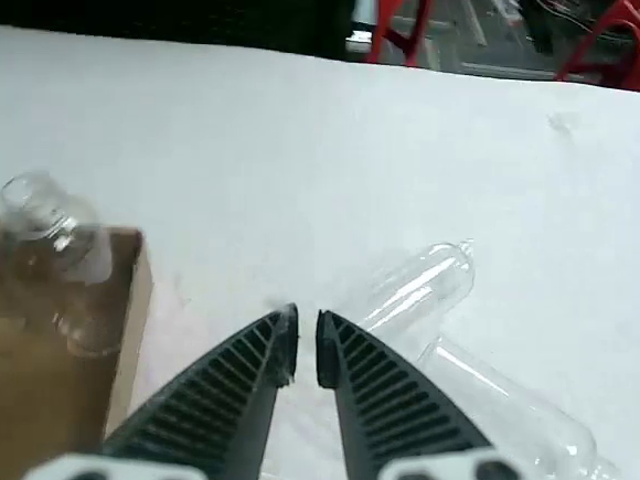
What is the depth value of the box at (x=45, y=390) (cm)? No need to be exact. Answer in JSON.
=> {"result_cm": 26}
What depth would a depth sensor at the camera report for pixel (x=304, y=212) (cm)? No need to be exact. Answer in JSON.
=> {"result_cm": 34}
What distance separates pixel (x=201, y=246) from the camera (cm)? No need to be exact. Answer in JSON.
=> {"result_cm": 32}
how far away is pixel (x=365, y=277) from the camera in this shot
Report lengths in cm. No need to be exact. Answer in JSON.
=> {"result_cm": 32}
Need depth of pixel (x=350, y=361) from the camera. Report lengths in cm. No need to be exact. Answer in JSON.
=> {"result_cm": 12}
